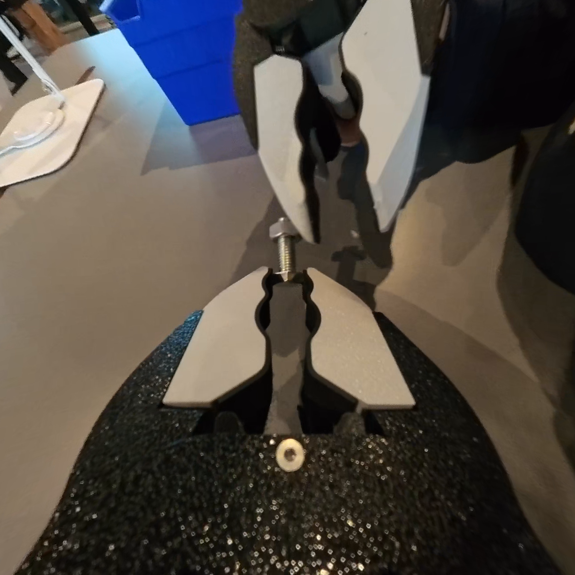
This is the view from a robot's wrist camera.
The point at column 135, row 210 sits 245 mm from the camera.
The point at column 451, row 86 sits 171 mm from the camera.
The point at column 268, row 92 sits 118 mm from the camera.
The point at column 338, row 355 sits 77 mm from the camera.
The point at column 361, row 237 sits 180 mm from the camera.
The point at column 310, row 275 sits 117 mm from the camera.
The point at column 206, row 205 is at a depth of 228 mm.
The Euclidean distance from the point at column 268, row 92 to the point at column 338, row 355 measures 127 mm.
